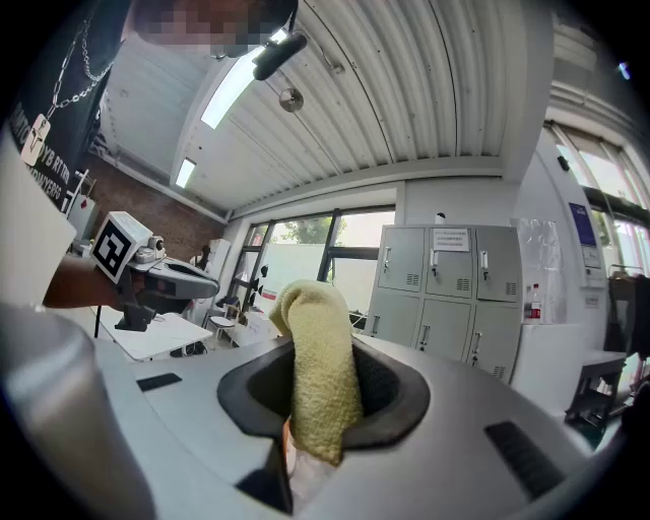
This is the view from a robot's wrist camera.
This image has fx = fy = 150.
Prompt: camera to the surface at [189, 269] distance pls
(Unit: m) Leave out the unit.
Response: 0.21

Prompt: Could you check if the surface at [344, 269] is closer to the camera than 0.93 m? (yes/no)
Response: No

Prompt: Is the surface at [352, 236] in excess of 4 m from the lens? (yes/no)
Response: No

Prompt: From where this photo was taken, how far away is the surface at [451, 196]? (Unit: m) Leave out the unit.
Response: 1.24

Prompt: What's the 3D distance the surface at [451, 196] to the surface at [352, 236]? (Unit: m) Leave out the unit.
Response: 1.33

